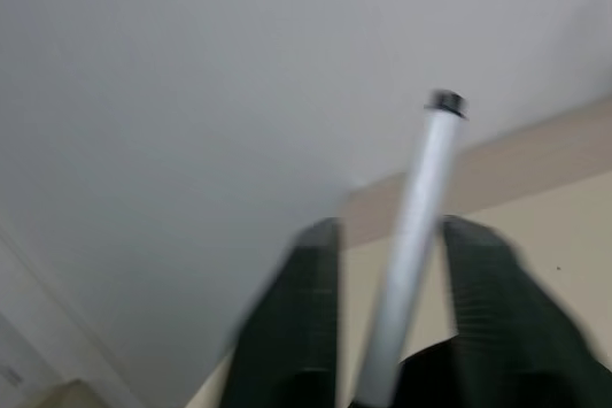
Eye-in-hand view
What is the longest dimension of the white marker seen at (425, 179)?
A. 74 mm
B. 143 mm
A

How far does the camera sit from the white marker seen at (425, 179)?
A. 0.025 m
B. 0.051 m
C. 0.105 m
C

